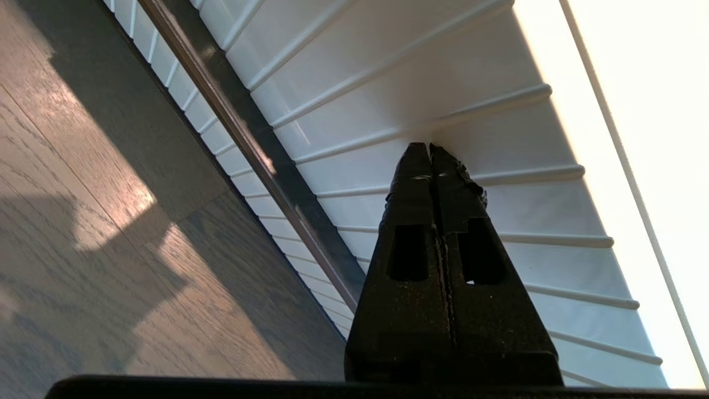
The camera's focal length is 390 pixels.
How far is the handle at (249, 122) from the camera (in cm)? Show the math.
Physical size ≈ 1.9 cm
Endpoints: (231, 135), (262, 114)
Size in pixels = √((262 - 231)² + (135 - 114)²) = 37 px
Distance = focal length × physical size / size in pixels = 390 × 1.9 / 37 = 20.0 cm
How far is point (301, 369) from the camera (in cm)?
47.8
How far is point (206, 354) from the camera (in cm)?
42.0
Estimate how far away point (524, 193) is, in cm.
11.1
